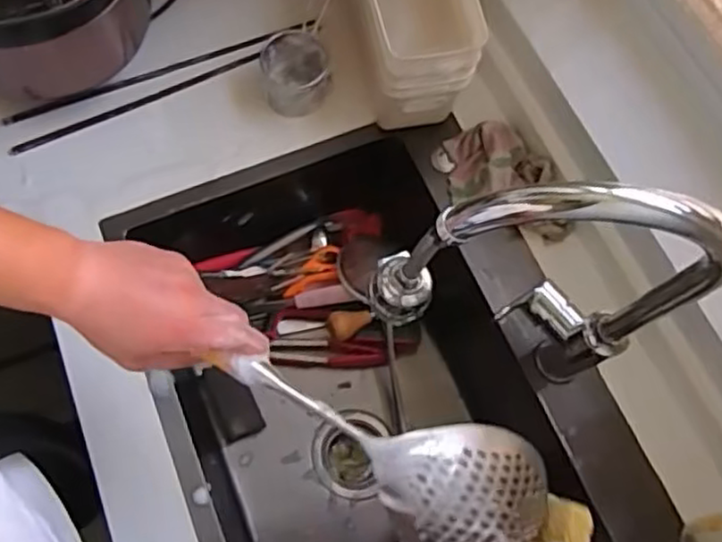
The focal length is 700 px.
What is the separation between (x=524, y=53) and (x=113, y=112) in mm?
533

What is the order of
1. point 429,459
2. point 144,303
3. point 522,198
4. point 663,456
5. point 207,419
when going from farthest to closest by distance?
point 207,419 → point 663,456 → point 429,459 → point 144,303 → point 522,198

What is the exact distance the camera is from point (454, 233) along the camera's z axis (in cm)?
47.1

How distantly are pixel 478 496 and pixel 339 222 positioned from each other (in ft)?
1.682

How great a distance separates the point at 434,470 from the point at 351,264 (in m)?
0.447

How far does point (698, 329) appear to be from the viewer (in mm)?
783

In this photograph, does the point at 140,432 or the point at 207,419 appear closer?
the point at 140,432

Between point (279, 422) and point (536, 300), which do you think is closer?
point (536, 300)

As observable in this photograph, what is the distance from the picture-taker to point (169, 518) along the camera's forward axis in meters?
0.671

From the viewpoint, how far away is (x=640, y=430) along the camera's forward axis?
2.602 ft

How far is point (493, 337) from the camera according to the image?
93.5cm

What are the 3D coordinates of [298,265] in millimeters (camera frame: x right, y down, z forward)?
(-88, -9, 961)

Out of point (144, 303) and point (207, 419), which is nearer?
point (144, 303)

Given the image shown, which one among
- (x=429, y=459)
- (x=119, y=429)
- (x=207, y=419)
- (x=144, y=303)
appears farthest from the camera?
(x=207, y=419)

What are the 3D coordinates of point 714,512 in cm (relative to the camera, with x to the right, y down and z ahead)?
(33.5, 23.0, 73.3)

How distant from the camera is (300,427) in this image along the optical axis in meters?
0.944

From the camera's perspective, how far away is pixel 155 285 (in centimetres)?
50.1

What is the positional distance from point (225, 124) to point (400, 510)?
509 mm

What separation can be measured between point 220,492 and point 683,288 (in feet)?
2.043

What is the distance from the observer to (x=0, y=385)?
1128 millimetres

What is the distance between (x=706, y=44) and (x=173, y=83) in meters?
0.609

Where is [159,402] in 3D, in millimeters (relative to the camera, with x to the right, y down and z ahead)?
(-214, 139, 723)

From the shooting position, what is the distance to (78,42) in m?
0.777
